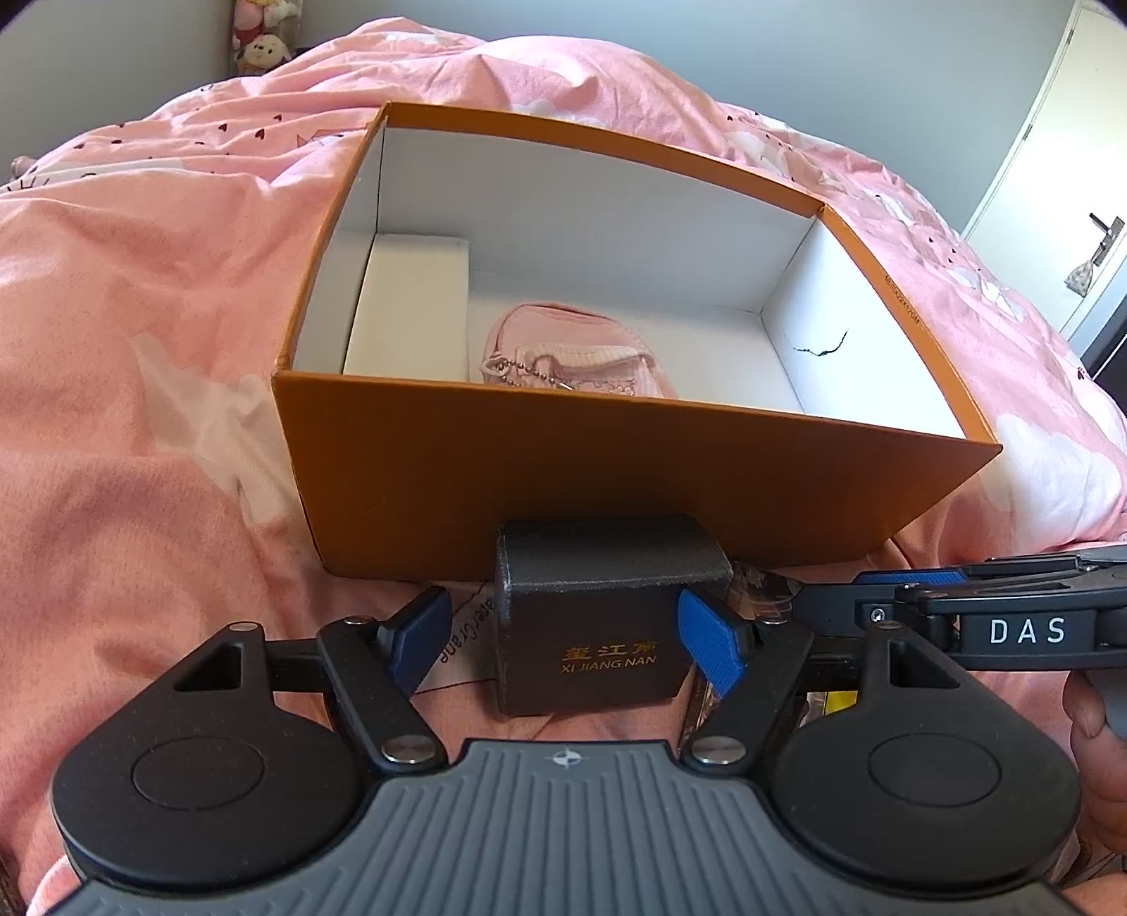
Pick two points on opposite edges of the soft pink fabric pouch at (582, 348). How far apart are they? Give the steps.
True span ≈ 6.7 cm
Opposite edges: (487, 340), (652, 354)
Apparent span = √((652 - 487)² + (354 - 340)²) = 166 px
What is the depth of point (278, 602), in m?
0.150
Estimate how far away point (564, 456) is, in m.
0.136
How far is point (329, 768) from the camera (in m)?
0.053
